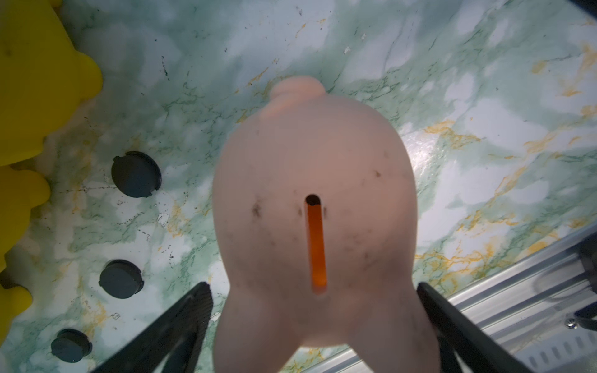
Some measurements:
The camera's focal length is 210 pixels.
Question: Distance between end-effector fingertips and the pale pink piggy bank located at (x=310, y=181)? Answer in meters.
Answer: 0.059 m

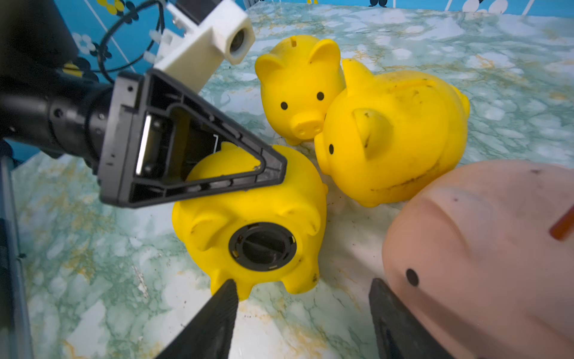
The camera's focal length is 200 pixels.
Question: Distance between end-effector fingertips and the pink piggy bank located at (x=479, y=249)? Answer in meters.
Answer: 0.077 m

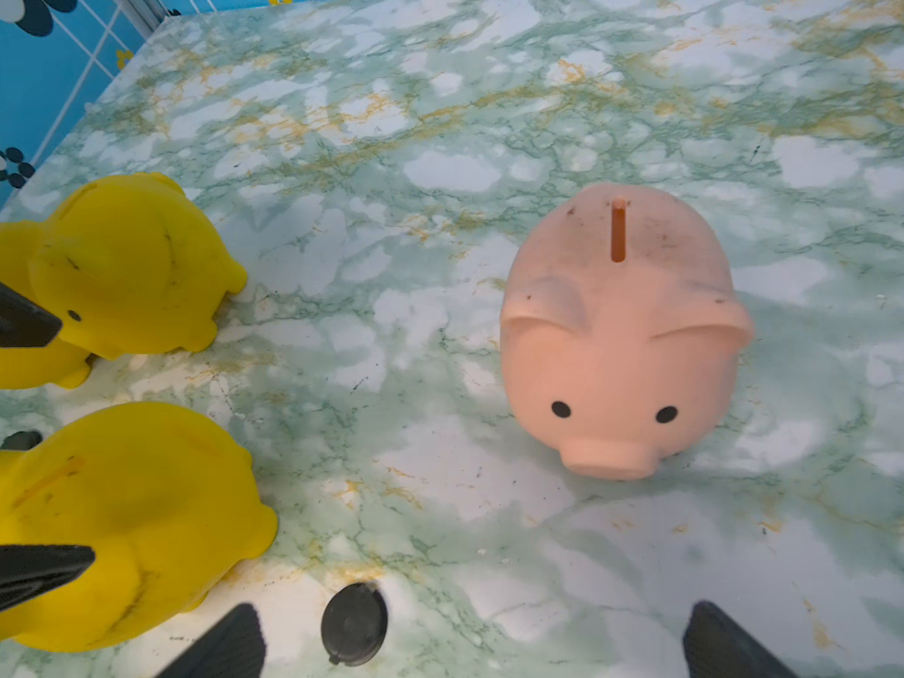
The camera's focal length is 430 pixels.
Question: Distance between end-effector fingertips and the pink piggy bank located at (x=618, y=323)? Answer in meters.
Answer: 0.101 m

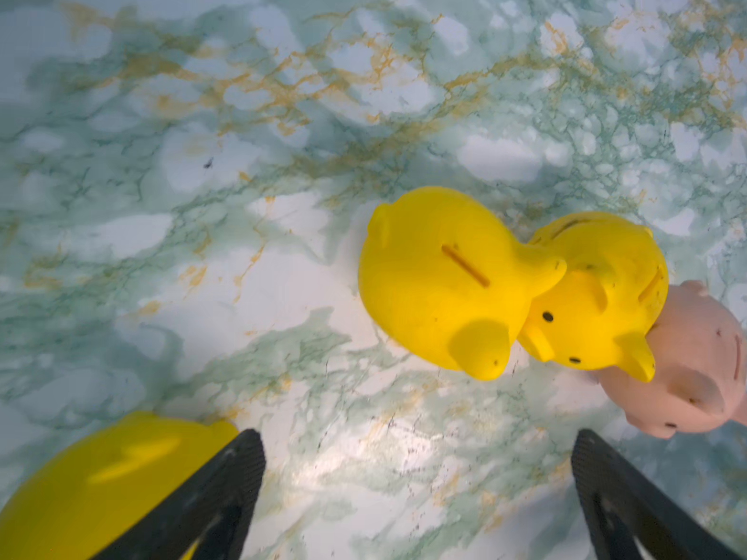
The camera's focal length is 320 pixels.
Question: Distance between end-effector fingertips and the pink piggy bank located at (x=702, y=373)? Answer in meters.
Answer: 0.251 m

